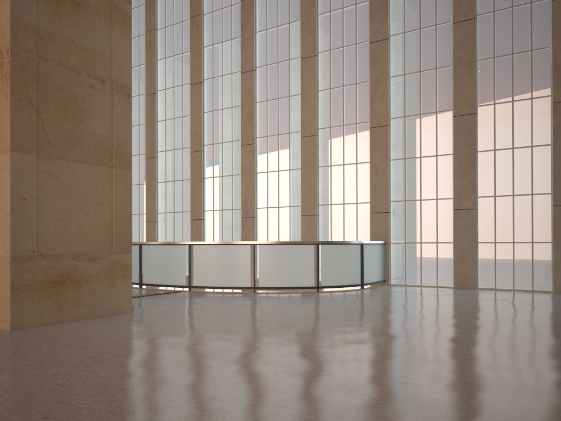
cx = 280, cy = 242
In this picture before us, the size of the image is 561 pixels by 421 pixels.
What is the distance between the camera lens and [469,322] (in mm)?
10363

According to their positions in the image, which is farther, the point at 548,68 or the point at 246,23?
the point at 246,23

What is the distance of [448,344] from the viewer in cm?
806

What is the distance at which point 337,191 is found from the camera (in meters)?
20.9

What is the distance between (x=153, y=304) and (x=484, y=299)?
9.69 meters

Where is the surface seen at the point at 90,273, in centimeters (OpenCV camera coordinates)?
(-434, 71, 1106)

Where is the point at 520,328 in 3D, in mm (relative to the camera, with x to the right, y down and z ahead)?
(4731, 1699, 9547)

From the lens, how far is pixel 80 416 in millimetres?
4741

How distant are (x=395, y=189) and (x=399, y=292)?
4.82m

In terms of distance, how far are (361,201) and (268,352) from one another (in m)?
13.7

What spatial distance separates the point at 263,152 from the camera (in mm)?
22911

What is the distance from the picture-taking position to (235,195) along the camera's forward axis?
78.1ft

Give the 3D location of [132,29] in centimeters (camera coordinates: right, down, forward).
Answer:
(-843, -1212, 2768)

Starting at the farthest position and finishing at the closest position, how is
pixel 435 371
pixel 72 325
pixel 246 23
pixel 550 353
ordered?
pixel 246 23, pixel 72 325, pixel 550 353, pixel 435 371

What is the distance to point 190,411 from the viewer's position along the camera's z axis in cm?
487

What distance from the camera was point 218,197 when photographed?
2437 cm

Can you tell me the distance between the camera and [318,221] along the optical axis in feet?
70.0

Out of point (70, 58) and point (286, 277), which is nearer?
point (70, 58)

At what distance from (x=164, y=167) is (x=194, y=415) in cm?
2301

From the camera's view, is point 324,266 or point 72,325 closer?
point 72,325

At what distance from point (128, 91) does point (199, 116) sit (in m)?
13.1

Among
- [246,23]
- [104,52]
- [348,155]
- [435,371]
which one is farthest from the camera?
[246,23]

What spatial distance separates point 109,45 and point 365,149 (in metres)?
11.6
